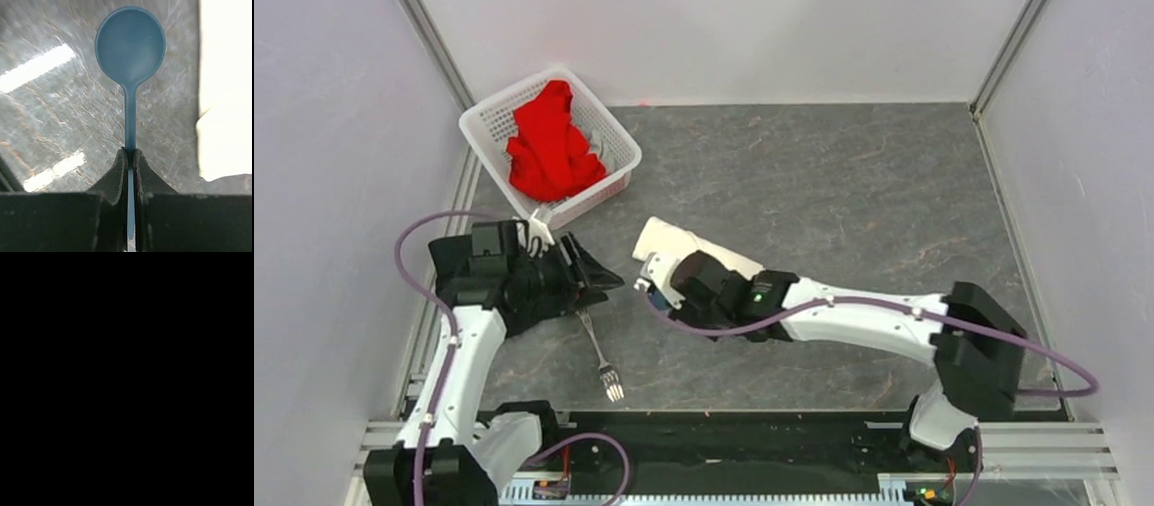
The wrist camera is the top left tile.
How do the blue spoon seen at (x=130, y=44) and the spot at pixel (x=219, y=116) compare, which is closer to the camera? The blue spoon seen at (x=130, y=44).
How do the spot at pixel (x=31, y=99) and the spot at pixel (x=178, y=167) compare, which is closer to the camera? The spot at pixel (x=31, y=99).
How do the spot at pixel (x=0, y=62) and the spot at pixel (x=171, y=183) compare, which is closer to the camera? The spot at pixel (x=0, y=62).
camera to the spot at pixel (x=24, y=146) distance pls 23 cm.
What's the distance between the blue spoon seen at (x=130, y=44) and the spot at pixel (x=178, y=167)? 19 cm.
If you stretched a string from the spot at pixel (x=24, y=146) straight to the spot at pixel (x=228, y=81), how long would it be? 24 cm.
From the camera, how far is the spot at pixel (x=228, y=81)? 22 cm.
